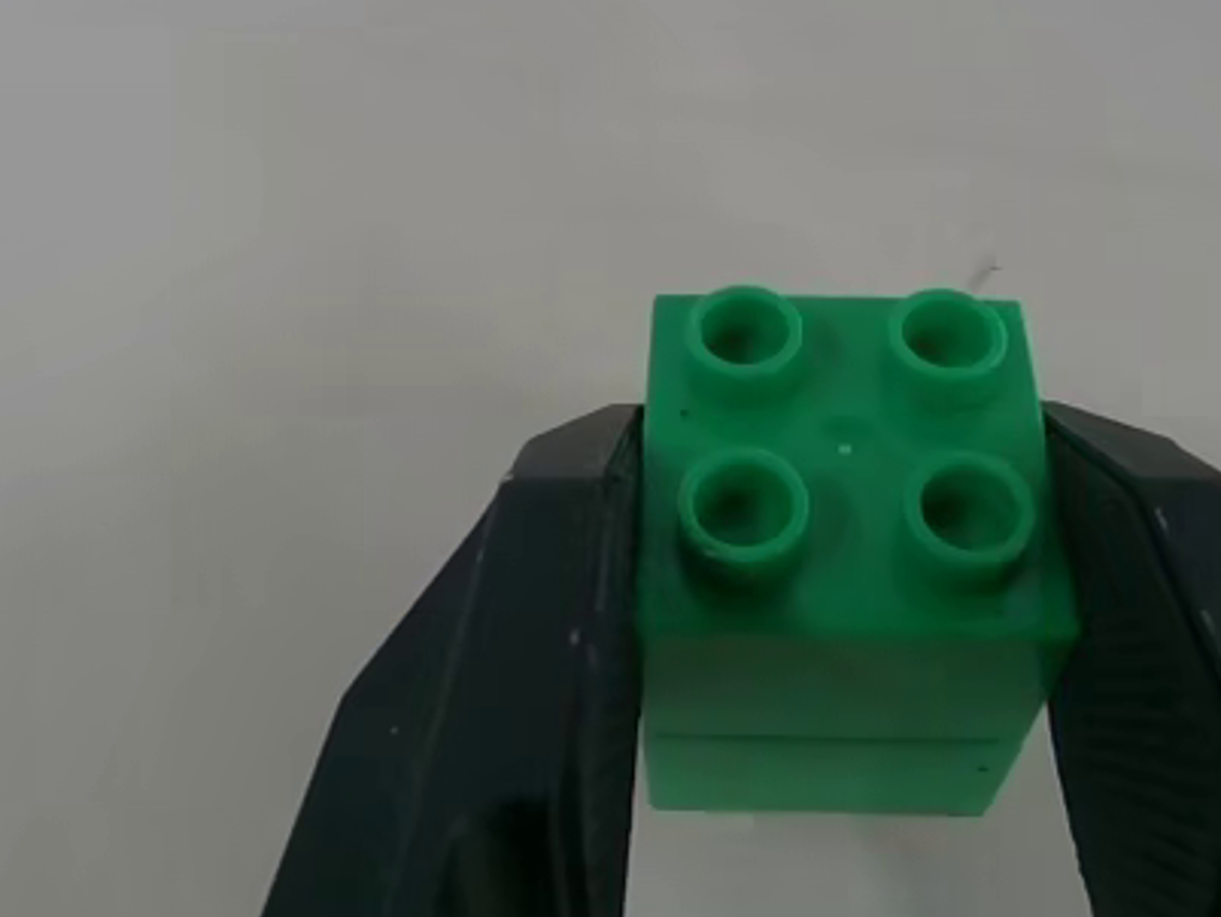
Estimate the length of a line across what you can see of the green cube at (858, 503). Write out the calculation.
Physical size ~ 4.0 cm
Endpoints: (854, 810), (862, 297)
Size in pixels = sqrt((862 - 854)**2 + (810 - 297)**2) = 513 px
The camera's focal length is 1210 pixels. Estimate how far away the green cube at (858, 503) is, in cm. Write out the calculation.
Distance from the camera = focal length * physical size / size in pixels = 1210 * 4.0 / 513 = 9.4 cm
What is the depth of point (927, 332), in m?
0.095
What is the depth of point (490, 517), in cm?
7.3
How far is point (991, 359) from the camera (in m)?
0.090
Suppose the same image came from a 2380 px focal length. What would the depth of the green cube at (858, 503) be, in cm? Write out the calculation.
Distance from the camera = focal length * physical size / size in pixels = 2380 * 4.0 / 513 = 18.6 cm
